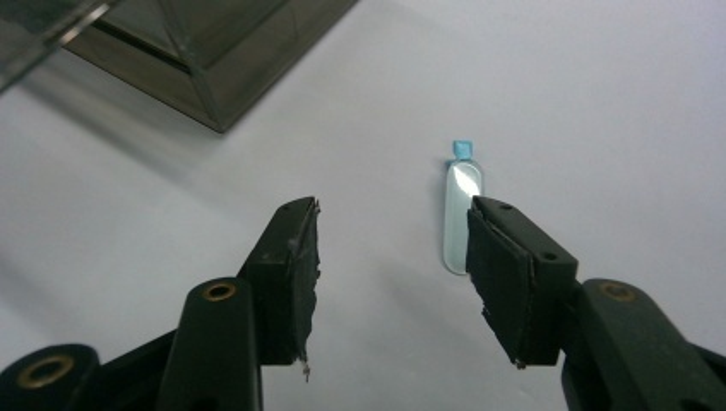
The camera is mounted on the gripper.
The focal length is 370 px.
So how far away from us is the surface at (452, 238) in this picture, in millimeters? Just the number.
144
Let me know the depth of the surface at (129, 309). [millimeters] Just the number.
135
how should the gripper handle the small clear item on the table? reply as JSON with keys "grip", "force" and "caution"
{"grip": "close the jaws on both sides of the body, below the cap", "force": "light", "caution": "it may be squeezable, so avoid crushing it or pulling on the cap"}
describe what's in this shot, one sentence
Two worn black gripper fingers are open over a pale surface with a small clear vial with a blue top near the right finger, and a dark see-through box-like object sits at the top left.
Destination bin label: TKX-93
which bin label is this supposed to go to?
It should go to the bin labelled TKX-93.
Would you say the blue cap at (463, 149) or the surface at (464, 105) is farther from the camera?
surface at (464, 105)
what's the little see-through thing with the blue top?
It looks like a small clear plastic vial or bottle.
